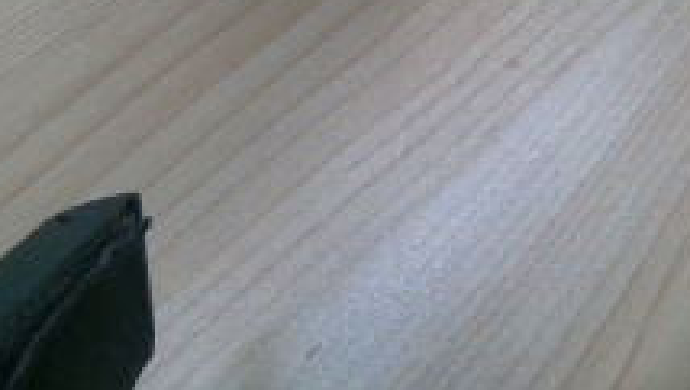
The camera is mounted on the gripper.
Would pixel (224, 369) be farther from the viewpoint than pixel (88, 256)? Reply YES or NO. Answer: YES
Let me know whether pixel (601, 362) is farther from the camera than 32 cm. Reply YES or NO. Answer: NO
How far is pixel (385, 140) from me, looking through this camera in centimetres? Number only. Answer: 15.6
What is the depth value of pixel (527, 217) in centimetres? Number only. Answer: 14.7
Estimate the true distance between pixel (224, 369) and pixel (527, 217). (in centimetres) Number only. Answer: 6.9
Please determine how far apart pixel (404, 40) and pixel (88, 256) are. (in centimetres) Number only. Answer: 10.6
Find the distance between pixel (404, 40) and the camera. (in centimetres) Number only. Answer: 16.6
How far is pixel (201, 88) from me, looking through this camera in centimetres? Number only. Answer: 16.5
